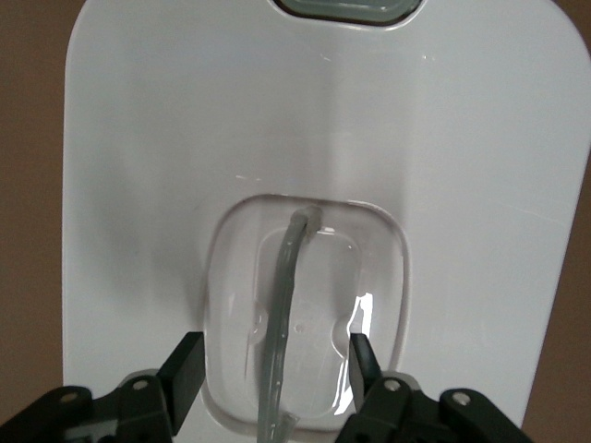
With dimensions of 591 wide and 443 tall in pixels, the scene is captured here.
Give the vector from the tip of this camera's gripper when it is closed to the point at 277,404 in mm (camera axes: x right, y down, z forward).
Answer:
(0, 30, 18)

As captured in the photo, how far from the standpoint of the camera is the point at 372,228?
164mm

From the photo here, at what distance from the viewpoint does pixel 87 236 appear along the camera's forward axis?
170 millimetres

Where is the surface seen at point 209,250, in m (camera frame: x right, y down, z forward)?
(-0.042, 0.012, 0.169)

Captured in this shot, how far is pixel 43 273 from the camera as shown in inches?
6.90

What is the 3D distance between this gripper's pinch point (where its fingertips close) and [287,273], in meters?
0.040

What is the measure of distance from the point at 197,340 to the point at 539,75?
0.591 feet

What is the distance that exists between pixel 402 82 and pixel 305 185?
0.060m

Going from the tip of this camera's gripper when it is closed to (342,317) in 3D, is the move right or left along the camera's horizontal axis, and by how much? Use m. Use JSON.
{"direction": "right", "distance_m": 0.031}

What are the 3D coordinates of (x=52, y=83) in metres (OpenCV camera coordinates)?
(-0.109, -0.063, 0.158)

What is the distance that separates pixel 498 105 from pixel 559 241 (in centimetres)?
7.0

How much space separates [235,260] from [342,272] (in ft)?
0.167

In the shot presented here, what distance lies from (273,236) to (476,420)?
103 mm

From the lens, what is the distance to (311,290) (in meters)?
0.170

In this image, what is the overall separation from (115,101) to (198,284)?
90mm

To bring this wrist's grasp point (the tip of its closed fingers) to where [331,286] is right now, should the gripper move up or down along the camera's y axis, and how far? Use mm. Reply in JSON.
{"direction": "up", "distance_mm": 33}

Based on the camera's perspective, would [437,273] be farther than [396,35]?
Yes

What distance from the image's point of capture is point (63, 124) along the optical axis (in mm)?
161

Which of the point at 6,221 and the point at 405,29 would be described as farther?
the point at 6,221

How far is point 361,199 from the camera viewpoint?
0.529 ft

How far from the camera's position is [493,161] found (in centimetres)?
15.6

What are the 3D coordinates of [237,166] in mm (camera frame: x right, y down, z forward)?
(-27, -26, 159)

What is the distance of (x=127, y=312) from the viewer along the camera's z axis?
17.7 cm

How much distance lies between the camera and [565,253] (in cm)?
16.6
